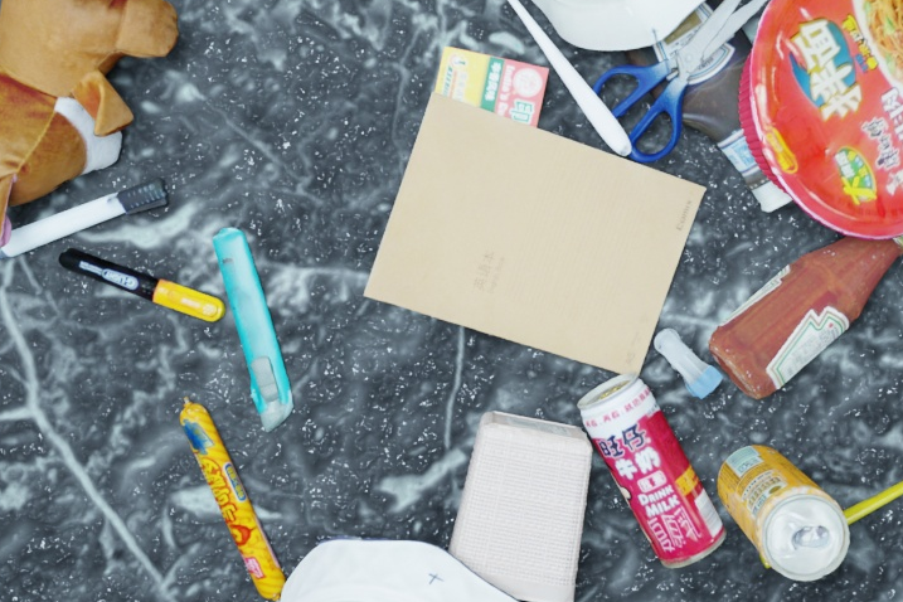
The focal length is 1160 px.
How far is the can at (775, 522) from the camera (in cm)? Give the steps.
Edge pixels: (722, 465), (839, 566)
Physical span across the line of sight ≈ 10.5 cm
Apparent span = sqrt((839 - 722)^2 + (566 - 465)^2) = 155 px
Depth = focal length * physical span / apparent span = 1160 * 10.5 / 155 = 78.6 cm
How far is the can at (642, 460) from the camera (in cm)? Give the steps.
Edge pixels: (601, 383), (701, 559)
Physical span across the line of sight ≈ 14.4 cm
Apparent span = sqrt((701 - 601)^2 + (559 - 383)^2) = 202 px
Depth = focal length * physical span / apparent span = 1160 * 14.4 / 202 = 82.7 cm
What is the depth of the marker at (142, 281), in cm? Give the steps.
Edge pixels: (59, 257), (224, 313)
Physical span across the line of sight ≈ 12.6 cm
Apparent span = sqrt((224 - 59)^2 + (313 - 257)^2) = 174 px
Depth = focal length * physical span / apparent span = 1160 * 12.6 / 174 = 84.0 cm
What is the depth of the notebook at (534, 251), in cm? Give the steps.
Edge pixels: (396, 193), (670, 288)
Physical span across the line of sight ≈ 20.5 cm
Apparent span = sqrt((670 - 396)^2 + (288 - 193)^2) = 290 px
Depth = focal length * physical span / apparent span = 1160 * 20.5 / 290 = 82.0 cm
